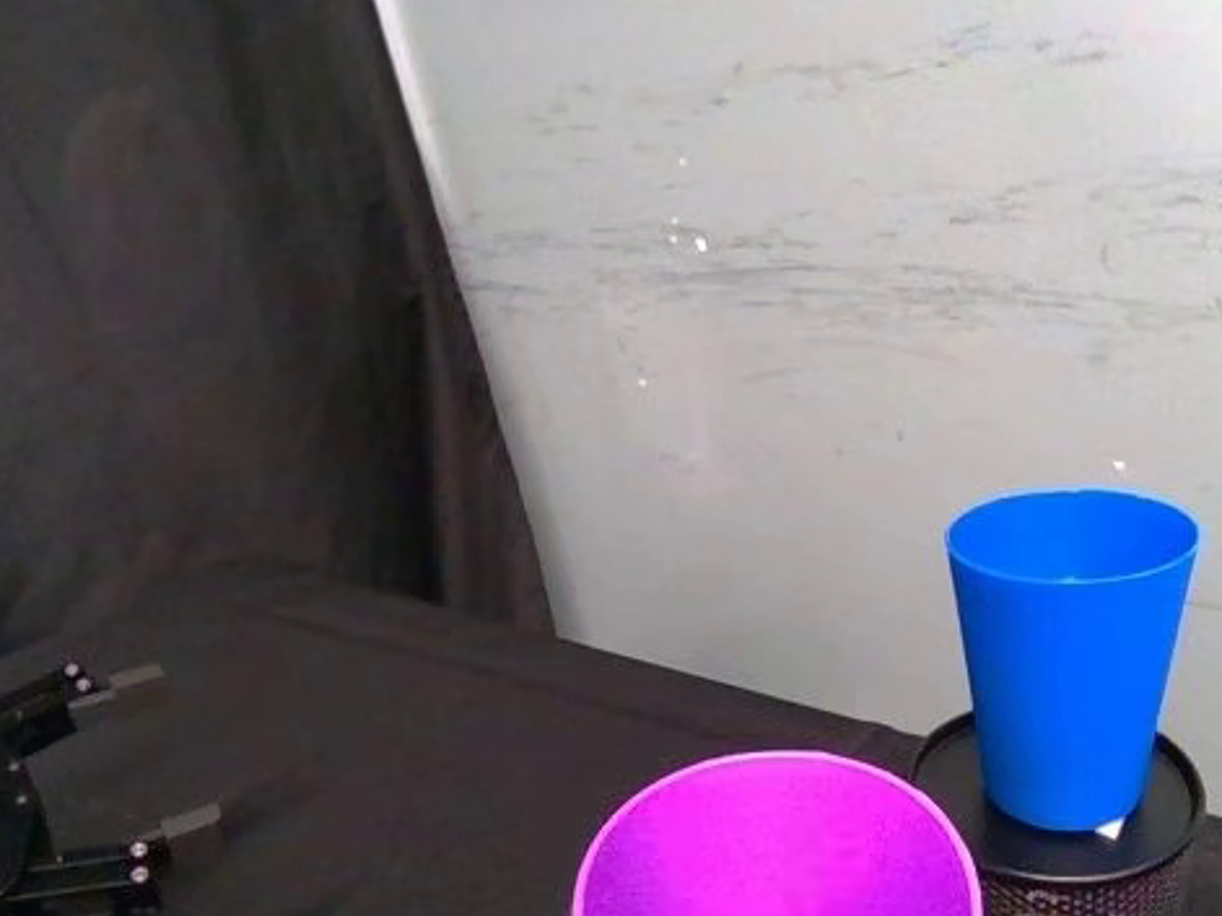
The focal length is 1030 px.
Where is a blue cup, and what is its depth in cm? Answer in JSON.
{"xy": [1090, 634], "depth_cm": 24.4}
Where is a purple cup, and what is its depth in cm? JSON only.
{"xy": [779, 906], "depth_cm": 16.9}
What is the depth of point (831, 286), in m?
0.714
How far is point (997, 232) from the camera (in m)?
0.622
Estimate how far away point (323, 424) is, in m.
0.869
